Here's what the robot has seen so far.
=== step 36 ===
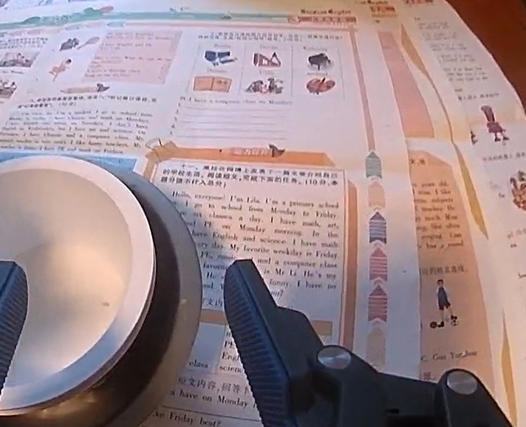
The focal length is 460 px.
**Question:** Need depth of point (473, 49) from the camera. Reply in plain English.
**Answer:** I'd say 32.0 cm.

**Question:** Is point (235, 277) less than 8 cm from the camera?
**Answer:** No.

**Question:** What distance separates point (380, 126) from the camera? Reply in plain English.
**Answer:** Around 26.8 cm.

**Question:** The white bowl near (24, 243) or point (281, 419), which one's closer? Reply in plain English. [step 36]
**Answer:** Going with point (281, 419).

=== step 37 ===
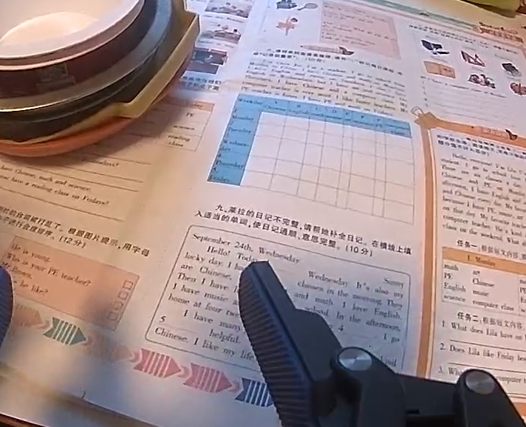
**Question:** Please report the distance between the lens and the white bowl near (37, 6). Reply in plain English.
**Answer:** Close to 22.2 cm.

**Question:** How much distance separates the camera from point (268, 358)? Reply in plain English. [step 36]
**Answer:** Point (268, 358) sits about 9.0 cm away.

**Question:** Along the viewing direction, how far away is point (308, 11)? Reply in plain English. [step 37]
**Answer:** Somewhere near 33.5 cm.

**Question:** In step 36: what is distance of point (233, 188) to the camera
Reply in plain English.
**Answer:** Its depth is about 23.9 cm.

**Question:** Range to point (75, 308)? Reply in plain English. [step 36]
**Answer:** Estimated at 18.2 cm.

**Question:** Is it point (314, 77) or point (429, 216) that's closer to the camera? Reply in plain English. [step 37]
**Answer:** Point (429, 216), it seems.

